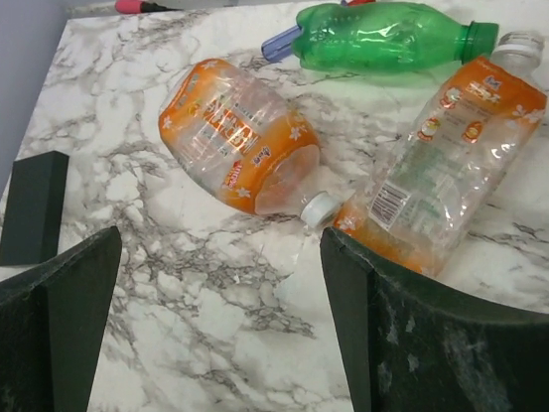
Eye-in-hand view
Input: Give an estimate of the distance between the green plastic bottle located at (375, 38) and the green cap located at (481, 33). Use m. Just the number.
Output: 0.08
Input: Please tell me how long the green plastic bottle located at (375, 38) is. Use m. Just the number.
Output: 0.15
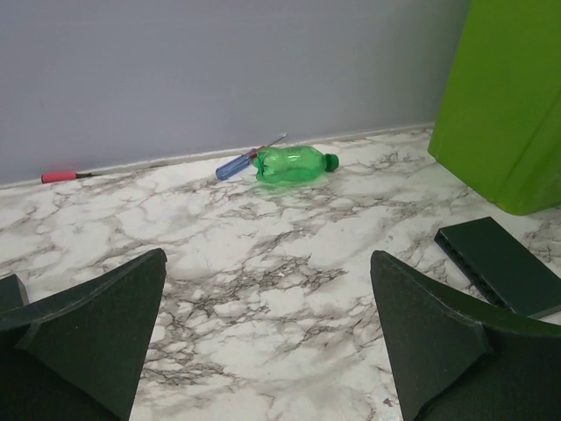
Input: Give an estimate of the distance between the green plastic bottle located at (293, 164) and the green cap located at (331, 158). Use m. Just the number.
Output: 0.09
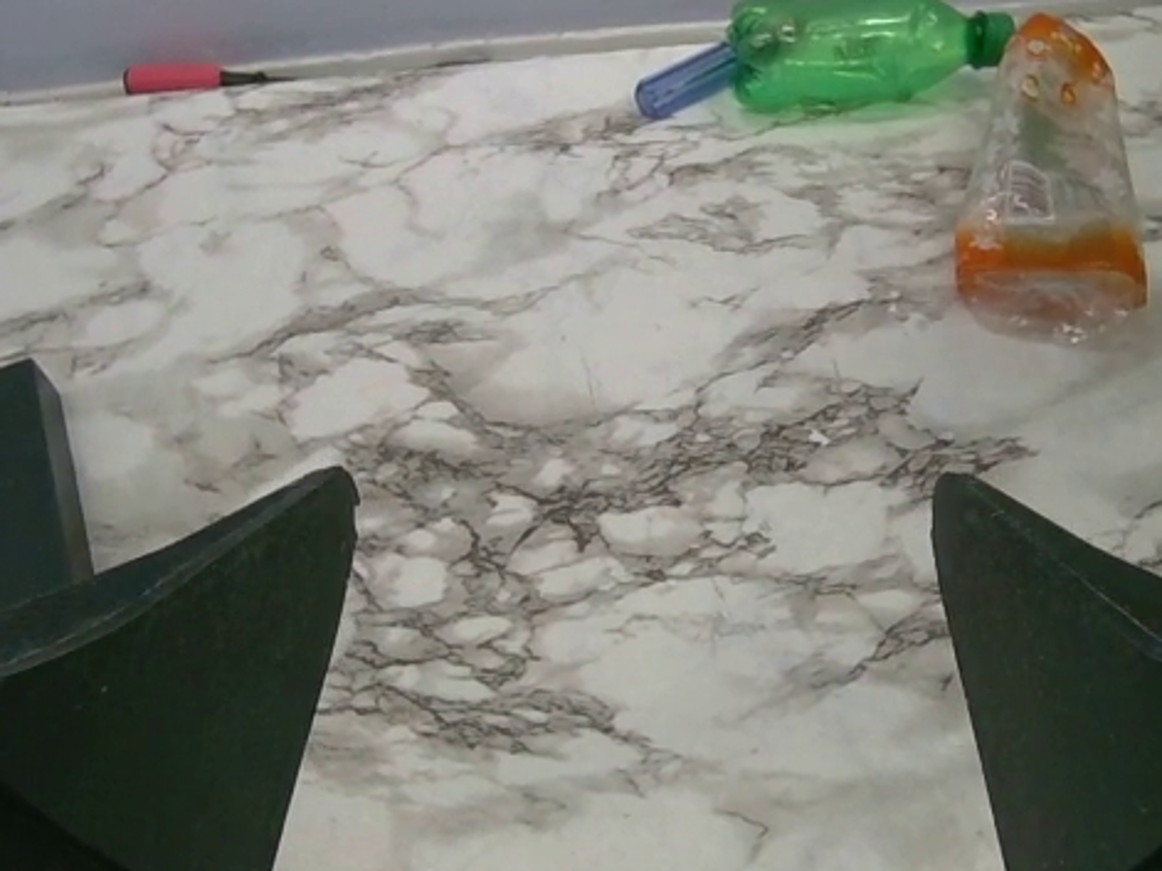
Input: Give an estimate of the distance between the green cap located at (993, 28) and the bottle located at (1049, 255). Use m. Just the number.
Output: 0.18
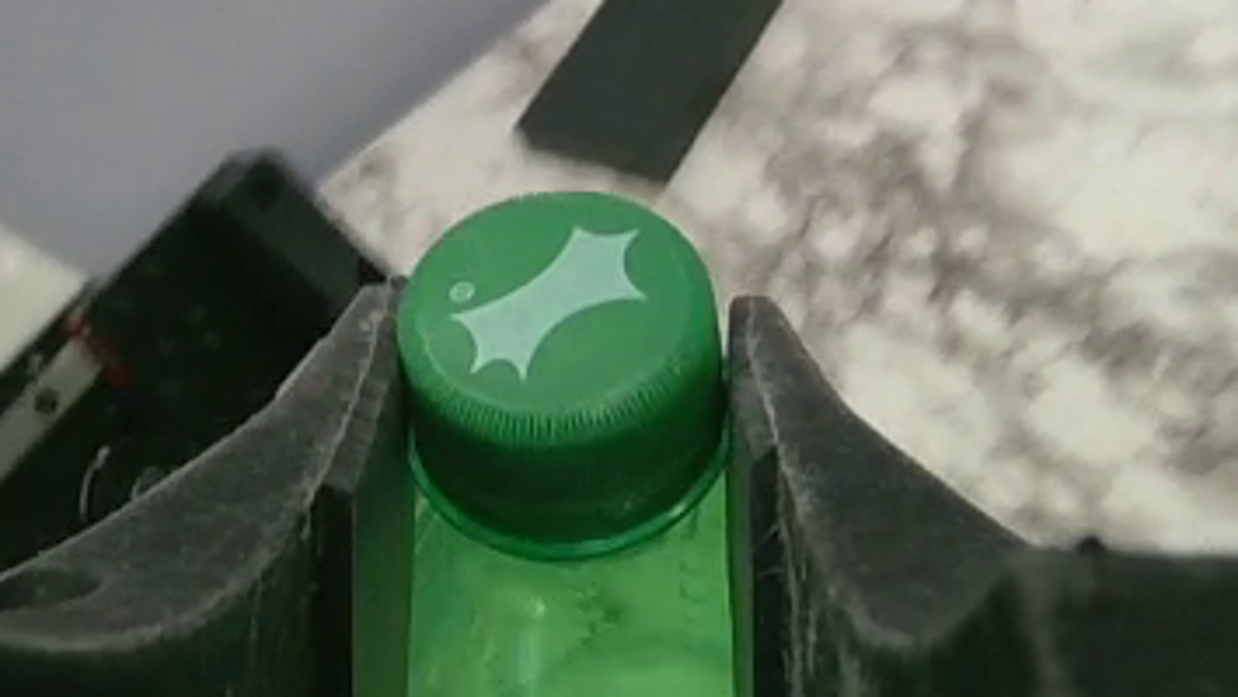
Input: Give an estimate of the distance between the green plastic bottle located at (573, 695) and the green cap located at (556, 318). Use m. Just the number.
Output: 0.04
